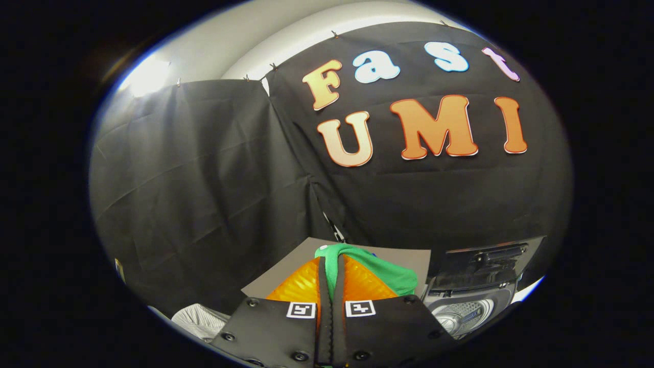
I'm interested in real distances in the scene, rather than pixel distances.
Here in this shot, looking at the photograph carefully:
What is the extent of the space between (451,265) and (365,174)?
0.963 m

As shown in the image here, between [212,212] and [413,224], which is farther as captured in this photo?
[413,224]

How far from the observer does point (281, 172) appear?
91.4 centimetres

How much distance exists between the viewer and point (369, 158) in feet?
2.800

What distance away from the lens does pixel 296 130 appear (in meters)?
0.980

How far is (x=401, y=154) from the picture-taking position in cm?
74.5

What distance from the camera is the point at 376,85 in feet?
2.140

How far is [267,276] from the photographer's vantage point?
0.406 m

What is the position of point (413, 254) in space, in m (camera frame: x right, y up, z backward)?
(0.209, -0.198, -0.348)

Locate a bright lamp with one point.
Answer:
[148,77]

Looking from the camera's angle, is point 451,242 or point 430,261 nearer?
point 451,242

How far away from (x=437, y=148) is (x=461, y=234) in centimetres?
58.0

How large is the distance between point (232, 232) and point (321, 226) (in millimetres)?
594

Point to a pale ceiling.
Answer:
(265, 36)

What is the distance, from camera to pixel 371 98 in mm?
699

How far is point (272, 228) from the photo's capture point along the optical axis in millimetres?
842

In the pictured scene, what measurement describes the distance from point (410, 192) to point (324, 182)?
531 mm

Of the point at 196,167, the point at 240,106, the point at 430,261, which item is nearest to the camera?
the point at 196,167

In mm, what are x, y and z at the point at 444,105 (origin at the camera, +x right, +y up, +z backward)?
(513, 427, -521)
